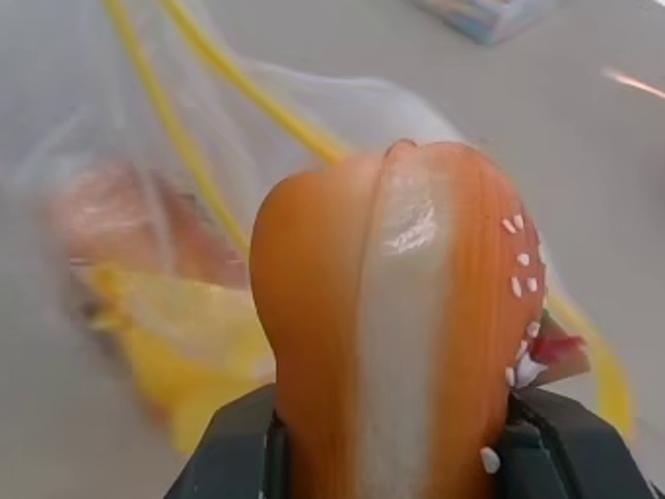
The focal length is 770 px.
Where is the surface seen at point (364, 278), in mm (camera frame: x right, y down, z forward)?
(3, 3, 74)

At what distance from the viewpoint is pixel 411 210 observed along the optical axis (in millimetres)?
77

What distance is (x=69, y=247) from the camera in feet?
0.74

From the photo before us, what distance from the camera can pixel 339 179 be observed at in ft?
0.27

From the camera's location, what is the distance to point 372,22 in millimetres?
424

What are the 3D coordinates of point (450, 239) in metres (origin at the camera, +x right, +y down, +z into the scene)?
(0.011, -0.001, 0.075)

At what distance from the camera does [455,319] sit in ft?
0.24

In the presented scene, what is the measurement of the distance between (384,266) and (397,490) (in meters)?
0.02

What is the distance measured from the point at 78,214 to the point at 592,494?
0.622 ft

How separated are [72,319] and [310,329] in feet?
0.50

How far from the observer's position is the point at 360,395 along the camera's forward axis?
71mm

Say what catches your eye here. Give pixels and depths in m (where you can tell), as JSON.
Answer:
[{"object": "orange snack", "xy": [393, 439], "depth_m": 0.070}, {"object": "clear plastic bag", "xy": [185, 150]}]

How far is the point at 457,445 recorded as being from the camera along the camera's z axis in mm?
70

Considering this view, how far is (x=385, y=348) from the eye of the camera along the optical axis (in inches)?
2.82

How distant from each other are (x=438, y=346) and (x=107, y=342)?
0.15 meters
